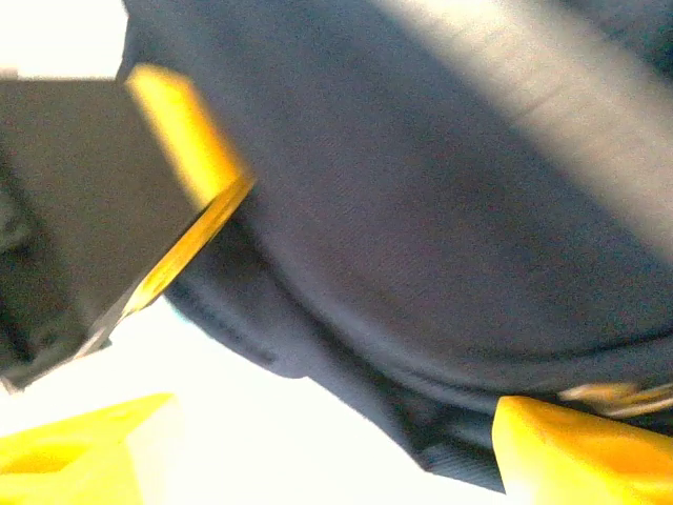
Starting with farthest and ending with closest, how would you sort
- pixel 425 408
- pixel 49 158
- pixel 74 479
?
pixel 425 408 > pixel 49 158 > pixel 74 479

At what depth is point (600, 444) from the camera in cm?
7.0

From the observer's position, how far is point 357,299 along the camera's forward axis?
0.306ft

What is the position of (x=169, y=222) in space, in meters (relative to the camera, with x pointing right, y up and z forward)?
(-0.033, 0.006, 0.081)

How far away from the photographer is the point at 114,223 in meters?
0.080

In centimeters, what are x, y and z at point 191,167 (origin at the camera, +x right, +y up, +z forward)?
(-3.0, 1.8, 8.5)

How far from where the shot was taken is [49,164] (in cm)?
7.9

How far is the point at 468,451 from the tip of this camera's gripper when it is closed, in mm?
39

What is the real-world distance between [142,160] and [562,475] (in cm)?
9.6

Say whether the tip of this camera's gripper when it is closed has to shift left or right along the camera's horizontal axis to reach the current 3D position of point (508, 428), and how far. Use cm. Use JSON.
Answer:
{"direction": "right", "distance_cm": 3.5}

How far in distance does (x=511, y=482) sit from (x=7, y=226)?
0.111 metres

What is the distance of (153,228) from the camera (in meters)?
0.080

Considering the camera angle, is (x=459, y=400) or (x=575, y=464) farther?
(x=459, y=400)

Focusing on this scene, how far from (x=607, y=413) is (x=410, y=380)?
0.136ft

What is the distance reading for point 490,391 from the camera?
90 millimetres

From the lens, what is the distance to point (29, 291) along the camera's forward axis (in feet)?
0.248

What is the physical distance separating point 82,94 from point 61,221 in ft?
0.090

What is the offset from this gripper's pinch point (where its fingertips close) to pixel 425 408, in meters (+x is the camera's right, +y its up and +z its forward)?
(0.022, -0.006, 0.015)

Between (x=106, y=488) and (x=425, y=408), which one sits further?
(x=425, y=408)

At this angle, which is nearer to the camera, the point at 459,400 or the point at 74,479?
the point at 74,479

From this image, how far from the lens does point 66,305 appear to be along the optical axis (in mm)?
77

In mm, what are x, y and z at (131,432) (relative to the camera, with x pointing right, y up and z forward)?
(-37, -32, 72)

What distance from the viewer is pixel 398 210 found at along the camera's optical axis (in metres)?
0.083

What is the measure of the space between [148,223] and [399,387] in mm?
75

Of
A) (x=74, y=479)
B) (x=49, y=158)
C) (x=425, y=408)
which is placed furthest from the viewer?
(x=425, y=408)

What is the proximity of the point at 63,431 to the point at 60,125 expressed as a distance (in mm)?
58
